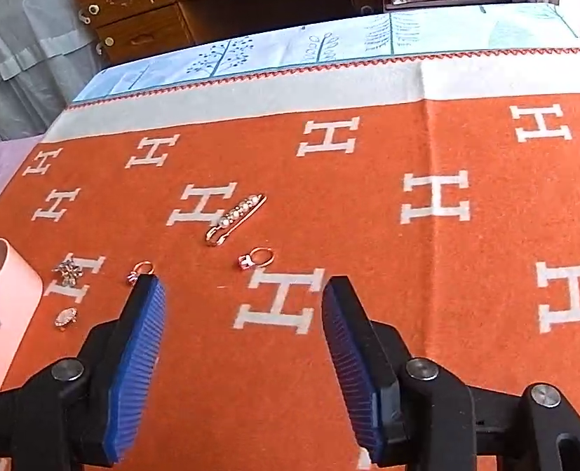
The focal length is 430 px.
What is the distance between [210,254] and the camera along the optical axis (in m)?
0.30

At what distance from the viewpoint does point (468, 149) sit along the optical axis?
0.29 metres

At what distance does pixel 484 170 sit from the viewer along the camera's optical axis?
27.7 cm

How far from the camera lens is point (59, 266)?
12.73 inches

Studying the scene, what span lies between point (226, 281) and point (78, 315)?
11.9 cm

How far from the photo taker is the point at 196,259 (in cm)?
29.5

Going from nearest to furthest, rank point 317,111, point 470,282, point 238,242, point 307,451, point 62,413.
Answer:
point 62,413 → point 307,451 → point 470,282 → point 238,242 → point 317,111

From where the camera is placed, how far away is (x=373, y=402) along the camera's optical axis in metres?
0.07

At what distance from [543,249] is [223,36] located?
1.30 m

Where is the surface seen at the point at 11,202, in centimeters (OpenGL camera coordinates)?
(-31.8, 3.1, -41.8)

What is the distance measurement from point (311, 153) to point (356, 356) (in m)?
0.26

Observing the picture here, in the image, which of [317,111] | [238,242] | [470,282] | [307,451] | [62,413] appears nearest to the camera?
[62,413]

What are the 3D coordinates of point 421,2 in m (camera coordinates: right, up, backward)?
(0.270, 0.445, -0.726)

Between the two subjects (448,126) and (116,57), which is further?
(116,57)

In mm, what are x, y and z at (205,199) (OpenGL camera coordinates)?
(-66, 28, -333)

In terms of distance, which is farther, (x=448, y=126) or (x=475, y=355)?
(x=448, y=126)

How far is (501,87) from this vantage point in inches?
12.81

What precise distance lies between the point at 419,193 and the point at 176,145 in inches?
9.22

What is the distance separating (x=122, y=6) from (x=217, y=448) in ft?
4.30

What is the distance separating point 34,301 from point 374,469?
280 millimetres

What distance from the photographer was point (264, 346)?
0.789ft

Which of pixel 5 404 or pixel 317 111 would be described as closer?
pixel 5 404

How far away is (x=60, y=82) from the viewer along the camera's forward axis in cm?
127.0
